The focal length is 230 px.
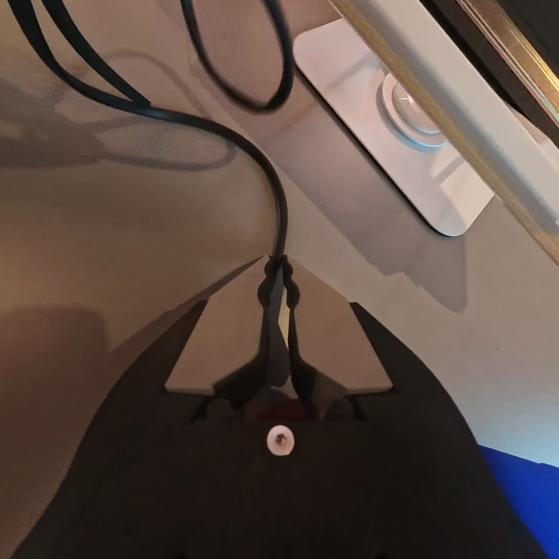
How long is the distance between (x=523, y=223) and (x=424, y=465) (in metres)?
0.15

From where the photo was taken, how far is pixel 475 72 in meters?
0.10

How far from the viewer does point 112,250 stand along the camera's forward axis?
131 millimetres

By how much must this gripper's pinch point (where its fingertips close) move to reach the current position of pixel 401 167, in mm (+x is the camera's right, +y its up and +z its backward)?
(108, 85, -53)

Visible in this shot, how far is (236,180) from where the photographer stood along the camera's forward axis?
162 millimetres

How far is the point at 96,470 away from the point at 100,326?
93 mm

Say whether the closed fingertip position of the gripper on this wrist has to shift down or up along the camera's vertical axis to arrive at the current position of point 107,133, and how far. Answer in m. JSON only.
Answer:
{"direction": "up", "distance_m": 0.075}

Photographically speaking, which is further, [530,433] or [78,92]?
[530,433]

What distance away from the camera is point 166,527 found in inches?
1.53

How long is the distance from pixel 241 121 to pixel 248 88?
0.105 ft

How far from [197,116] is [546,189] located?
0.20m

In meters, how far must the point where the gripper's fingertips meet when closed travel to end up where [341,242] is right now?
0.05

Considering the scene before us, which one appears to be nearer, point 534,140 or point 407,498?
point 407,498

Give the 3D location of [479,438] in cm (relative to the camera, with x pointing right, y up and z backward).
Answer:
(14.6, -11.6, -17.1)

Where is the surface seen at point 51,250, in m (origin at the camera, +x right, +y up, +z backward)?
(-0.119, 0.015, -0.122)

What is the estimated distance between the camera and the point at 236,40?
0.617 feet

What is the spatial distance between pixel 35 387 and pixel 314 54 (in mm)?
303

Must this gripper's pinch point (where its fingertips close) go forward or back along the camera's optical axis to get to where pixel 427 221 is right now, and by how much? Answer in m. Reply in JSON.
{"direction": "forward", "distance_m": 0.049}

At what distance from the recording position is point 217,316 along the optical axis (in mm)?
88

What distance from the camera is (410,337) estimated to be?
174 mm

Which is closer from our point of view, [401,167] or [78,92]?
[78,92]

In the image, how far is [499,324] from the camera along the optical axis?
0.665 ft

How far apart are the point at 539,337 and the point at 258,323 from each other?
0.28m

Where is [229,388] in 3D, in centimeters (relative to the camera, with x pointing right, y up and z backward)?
(-1.4, -3.0, -6.5)

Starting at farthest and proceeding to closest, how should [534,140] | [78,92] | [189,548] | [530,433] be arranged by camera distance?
1. [530,433]
2. [78,92]
3. [534,140]
4. [189,548]

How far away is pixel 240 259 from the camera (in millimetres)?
150

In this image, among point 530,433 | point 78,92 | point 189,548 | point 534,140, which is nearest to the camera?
point 189,548
